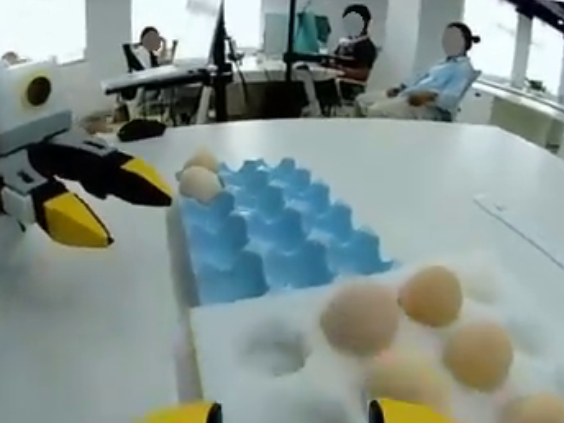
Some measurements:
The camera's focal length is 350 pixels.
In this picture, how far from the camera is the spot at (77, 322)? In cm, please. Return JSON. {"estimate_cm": 21.7}
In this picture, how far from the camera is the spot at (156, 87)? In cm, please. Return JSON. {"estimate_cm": 74.9}
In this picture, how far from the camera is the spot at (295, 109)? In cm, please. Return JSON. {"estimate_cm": 231.1}
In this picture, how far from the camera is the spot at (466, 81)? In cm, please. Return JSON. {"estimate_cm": 190.2}
